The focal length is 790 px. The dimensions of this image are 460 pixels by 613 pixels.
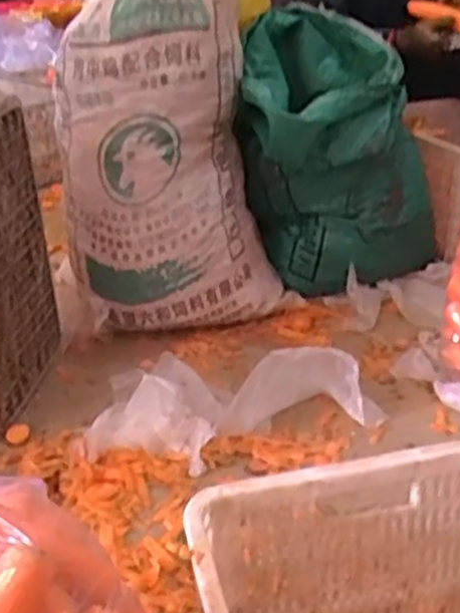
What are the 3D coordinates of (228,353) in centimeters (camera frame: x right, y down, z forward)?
(-0.3, 9.0, 151.8)

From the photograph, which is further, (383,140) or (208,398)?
(383,140)

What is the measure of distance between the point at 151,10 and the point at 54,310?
0.569 m

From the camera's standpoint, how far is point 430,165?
1750 mm

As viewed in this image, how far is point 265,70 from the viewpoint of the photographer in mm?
1644

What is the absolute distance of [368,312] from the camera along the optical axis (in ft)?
5.243

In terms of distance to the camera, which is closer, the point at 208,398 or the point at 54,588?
the point at 54,588

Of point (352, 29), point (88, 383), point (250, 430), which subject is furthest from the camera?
point (352, 29)

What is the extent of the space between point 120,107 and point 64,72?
0.137 metres

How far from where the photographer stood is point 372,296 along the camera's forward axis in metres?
1.629

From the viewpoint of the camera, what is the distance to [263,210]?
1.620 meters

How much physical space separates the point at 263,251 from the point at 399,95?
407mm

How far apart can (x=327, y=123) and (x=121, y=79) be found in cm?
37.8

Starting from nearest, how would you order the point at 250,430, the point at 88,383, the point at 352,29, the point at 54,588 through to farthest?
the point at 54,588
the point at 250,430
the point at 88,383
the point at 352,29

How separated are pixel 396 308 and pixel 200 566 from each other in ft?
3.414

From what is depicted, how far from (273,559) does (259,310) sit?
0.848 metres

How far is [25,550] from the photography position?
68.3cm

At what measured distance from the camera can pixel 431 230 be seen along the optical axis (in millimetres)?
1745

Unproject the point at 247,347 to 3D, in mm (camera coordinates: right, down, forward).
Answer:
(33, 79, 1519)

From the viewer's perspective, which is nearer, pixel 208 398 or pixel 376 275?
pixel 208 398

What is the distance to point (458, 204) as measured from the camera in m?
1.706

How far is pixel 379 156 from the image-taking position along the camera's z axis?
1554mm

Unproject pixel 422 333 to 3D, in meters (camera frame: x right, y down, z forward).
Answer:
(0.363, 0.052, 1.507)
